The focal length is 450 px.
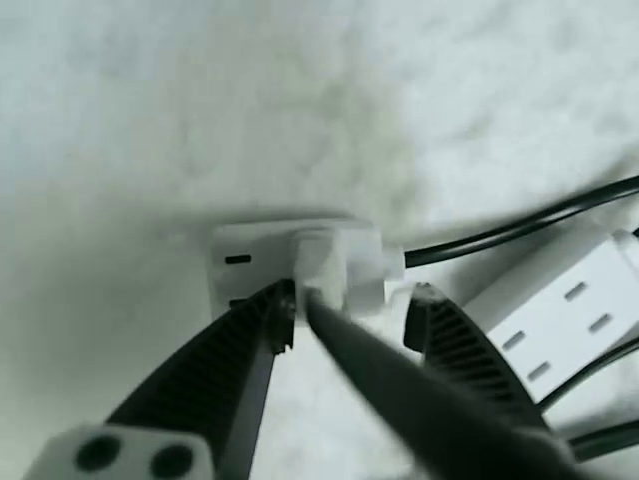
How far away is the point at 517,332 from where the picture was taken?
127 mm

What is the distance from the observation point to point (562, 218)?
14.1 cm

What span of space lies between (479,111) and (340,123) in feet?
0.138

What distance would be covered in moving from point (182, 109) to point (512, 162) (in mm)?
101

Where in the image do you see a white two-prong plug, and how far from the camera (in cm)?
[339, 265], 12.1 cm

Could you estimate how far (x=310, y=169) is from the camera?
0.454ft

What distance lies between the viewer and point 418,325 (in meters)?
0.111

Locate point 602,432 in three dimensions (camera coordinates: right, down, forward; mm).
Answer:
(93, 63, 151)

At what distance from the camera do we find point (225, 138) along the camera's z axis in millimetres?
137

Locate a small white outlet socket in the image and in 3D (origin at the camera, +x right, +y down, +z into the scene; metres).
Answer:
(244,262), at (-0.022, 0.006, 0.130)

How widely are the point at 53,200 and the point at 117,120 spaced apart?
31mm

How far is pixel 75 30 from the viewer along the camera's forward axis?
0.132m

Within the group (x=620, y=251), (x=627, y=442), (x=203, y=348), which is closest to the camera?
(x=203, y=348)

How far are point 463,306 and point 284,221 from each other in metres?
0.064

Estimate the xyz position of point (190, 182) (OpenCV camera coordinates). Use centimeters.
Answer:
(-3.9, -1.7, 13.7)

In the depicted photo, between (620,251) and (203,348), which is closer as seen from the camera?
(203,348)

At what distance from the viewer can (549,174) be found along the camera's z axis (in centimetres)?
14.1

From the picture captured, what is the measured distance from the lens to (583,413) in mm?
153
